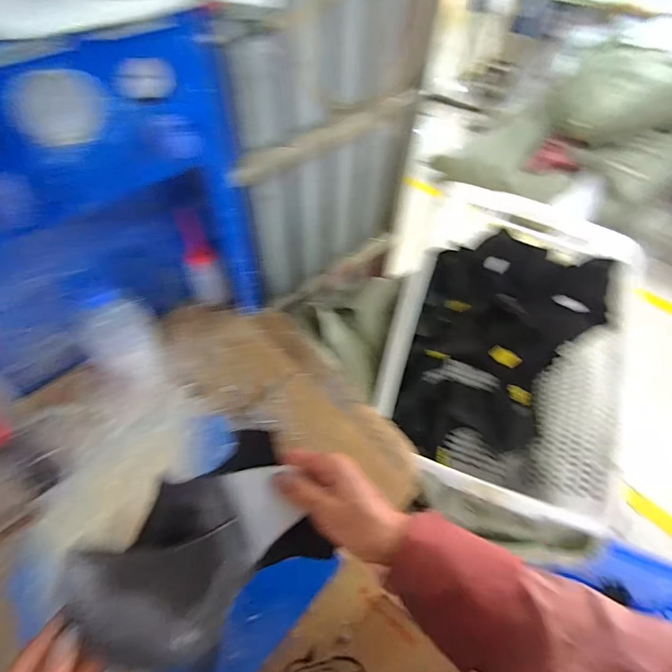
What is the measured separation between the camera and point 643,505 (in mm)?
1194

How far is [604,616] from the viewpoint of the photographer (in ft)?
1.018

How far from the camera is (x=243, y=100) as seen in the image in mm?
550

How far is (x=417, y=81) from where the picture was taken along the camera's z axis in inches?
30.53

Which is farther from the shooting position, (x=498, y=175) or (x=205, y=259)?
(x=498, y=175)

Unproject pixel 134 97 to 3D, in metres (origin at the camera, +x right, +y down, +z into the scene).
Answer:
(-0.191, -0.228, 0.339)

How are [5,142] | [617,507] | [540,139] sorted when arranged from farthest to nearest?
[540,139] > [617,507] > [5,142]

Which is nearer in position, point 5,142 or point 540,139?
point 5,142

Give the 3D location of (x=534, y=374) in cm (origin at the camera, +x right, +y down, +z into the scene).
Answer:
(44.2, 8.1, 89.6)

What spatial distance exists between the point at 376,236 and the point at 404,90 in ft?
1.272

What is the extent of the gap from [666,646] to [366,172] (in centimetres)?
83.1

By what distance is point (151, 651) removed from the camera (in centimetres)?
29.7

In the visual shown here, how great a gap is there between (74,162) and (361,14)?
535 mm

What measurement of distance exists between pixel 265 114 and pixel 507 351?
0.661m

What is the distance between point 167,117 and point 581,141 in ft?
6.124

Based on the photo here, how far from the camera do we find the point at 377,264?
1322 millimetres

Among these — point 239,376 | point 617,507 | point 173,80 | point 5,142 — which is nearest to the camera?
point 5,142

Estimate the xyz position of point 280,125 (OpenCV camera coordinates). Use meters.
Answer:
(-0.096, -0.359, 0.624)

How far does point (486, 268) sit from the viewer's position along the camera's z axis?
2.828 ft

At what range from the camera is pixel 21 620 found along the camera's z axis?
1.392 feet

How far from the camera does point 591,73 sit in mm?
1508

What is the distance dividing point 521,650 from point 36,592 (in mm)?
497
